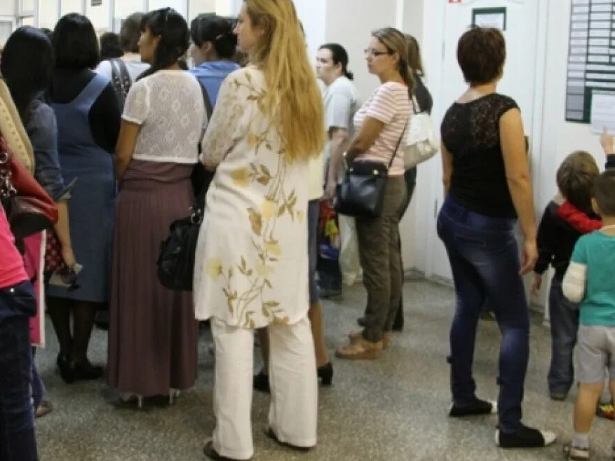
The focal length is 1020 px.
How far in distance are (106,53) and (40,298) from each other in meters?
2.59

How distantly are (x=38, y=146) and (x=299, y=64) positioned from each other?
3.09 ft

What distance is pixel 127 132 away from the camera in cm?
360

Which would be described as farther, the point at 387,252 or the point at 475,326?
the point at 387,252

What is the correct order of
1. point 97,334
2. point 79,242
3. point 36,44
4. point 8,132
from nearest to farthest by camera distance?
point 8,132 → point 36,44 → point 79,242 → point 97,334

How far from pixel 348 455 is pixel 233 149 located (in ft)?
3.57

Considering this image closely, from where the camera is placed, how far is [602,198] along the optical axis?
3.20 meters

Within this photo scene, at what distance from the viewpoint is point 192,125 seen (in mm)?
3624

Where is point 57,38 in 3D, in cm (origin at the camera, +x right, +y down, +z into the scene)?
(-93, -71, 377)

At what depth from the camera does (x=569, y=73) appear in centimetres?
489

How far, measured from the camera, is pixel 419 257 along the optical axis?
6.24 m

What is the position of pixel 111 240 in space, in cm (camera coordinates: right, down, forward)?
(-76, 4, 395)

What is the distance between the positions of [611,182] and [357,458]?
1.20 meters

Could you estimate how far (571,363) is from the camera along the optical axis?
4039 mm

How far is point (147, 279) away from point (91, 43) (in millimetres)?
907

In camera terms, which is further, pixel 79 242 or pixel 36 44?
pixel 79 242

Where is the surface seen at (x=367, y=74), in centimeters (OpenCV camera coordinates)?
(34, -90, 594)

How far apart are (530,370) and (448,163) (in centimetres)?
125

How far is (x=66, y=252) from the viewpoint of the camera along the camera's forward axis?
369cm

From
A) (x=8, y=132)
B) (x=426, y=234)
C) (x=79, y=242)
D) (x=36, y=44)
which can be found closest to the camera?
(x=8, y=132)

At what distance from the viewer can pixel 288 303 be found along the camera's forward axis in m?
3.19

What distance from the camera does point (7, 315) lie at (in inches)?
91.6

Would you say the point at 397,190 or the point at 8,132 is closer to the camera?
the point at 8,132
